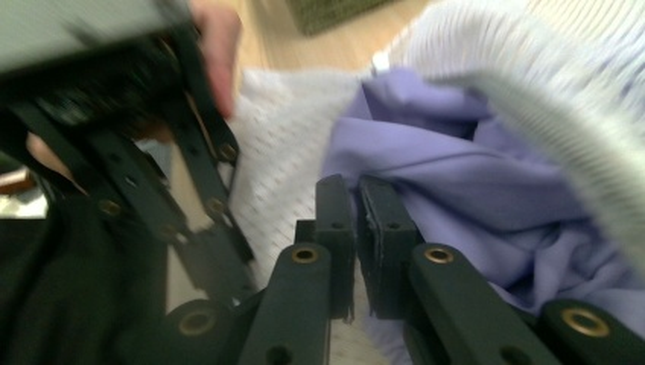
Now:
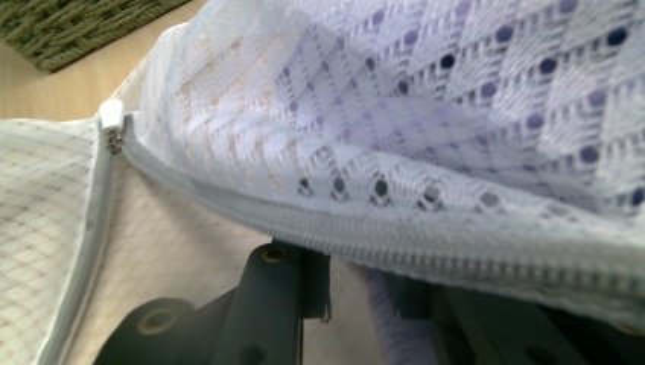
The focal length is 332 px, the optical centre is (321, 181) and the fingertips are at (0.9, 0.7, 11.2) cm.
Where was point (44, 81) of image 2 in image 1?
[305, 43]
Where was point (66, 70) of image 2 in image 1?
[322, 36]
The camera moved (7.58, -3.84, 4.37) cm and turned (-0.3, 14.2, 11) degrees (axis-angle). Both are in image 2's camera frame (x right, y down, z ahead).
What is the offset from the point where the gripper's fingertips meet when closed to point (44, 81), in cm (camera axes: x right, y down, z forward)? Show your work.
Match in image 1: (305, 43)
Lens distortion: small
Without the rotation = (305, 43) rotated by (0.3, -14.2, -11) degrees = (192, 47)
Disparity in x = 192 - 44 = 148 px
Pixels from centre = 192 - 321 = -129 px
Depth = (focal length × move right - pixels from centre × move ahead) / disparity = (332 × 7.58 - (-129) × 4.37) / 148 = (2516.56 - (-563.73)) / 148 = 3080.29 / 148 = 20.8 cm
Right of the camera ≈ -17.6 cm
Down from the camera ≈ -6.4 cm
Offset = (right, down, depth) - fingertips = (-17.6, -6.4, 20.8) - (0.9, 0.7, 11.2) = (-18.5, -7.1, 9.6) cm
Would closing now pinch that exact spot? no
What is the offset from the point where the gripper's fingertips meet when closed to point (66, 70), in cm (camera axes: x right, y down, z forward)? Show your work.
Match in image 1: (322, 36)
Lens distortion: small
Without the rotation = (322, 36) rotated by (0.3, -14.2, -11) degrees = (209, 39)
Disparity in x = 209 - 66 = 143 px
Pixels from centre = 209 - 321 = -112 px
Depth = (focal length × move right - pixels from centre × move ahead) / disparity = (332 × 7.58 - (-112) × 4.37) / 143 = (2516.56 - (-489.44)) / 143 = 3006 / 143 = 21.0 cm
Right of the camera ≈ -16.4 cm
Down from the camera ≈ -7.1 cm
Offset = (right, down, depth) - fingertips = (-16.4, -7.1, 21.0) - (0.9, 0.7, 11.2) = (-17.3, -7.8, 9.8) cm
Would closing now pinch that exact spot? no
